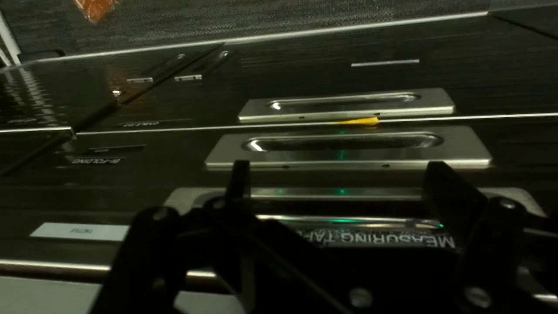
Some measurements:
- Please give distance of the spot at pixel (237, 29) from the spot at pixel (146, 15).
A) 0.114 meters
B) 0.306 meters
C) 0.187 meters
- B) 0.306 meters
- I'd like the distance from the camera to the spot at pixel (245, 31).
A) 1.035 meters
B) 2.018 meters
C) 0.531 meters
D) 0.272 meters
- A) 1.035 meters
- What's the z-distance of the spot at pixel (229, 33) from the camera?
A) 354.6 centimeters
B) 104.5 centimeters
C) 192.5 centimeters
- B) 104.5 centimeters
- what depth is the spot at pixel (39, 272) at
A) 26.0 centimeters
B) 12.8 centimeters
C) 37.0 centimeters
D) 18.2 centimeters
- D) 18.2 centimeters
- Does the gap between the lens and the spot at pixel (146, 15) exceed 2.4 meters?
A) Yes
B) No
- B) No
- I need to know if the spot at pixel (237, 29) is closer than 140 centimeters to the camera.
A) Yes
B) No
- A) Yes
